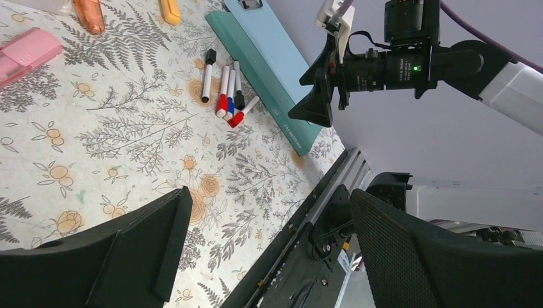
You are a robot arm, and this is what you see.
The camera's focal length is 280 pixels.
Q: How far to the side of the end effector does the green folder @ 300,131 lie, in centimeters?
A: Maybe 5.7 cm right.
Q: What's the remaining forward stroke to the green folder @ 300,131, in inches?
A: Looks like 12.4 in.
